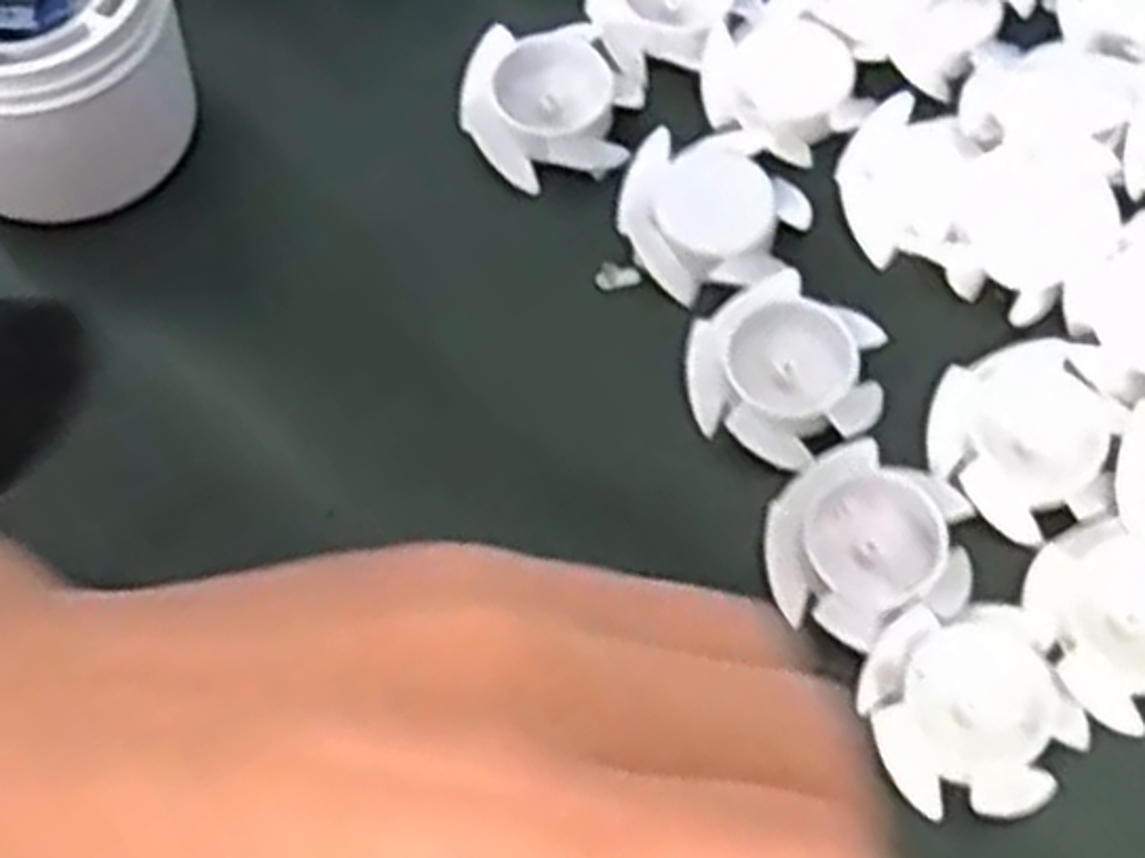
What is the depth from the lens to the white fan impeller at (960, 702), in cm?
28.6
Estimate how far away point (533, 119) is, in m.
0.339
